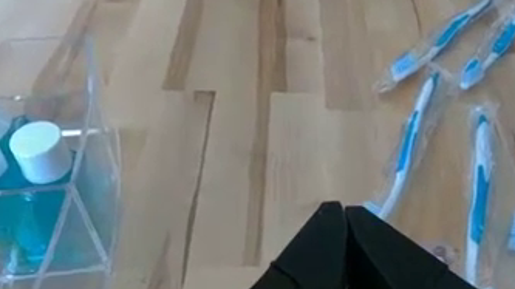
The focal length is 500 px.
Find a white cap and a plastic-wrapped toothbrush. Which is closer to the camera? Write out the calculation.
White cap: at (37, 147), depth ≈ 22.9 cm
Plastic-wrapped toothbrush: at (412, 61), depth ≈ 41.8 cm
Compare the depths: 22.9 < 41.8
Answer: white cap
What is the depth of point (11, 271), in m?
0.283
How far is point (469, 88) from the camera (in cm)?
41.0
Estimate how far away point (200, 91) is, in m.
0.400
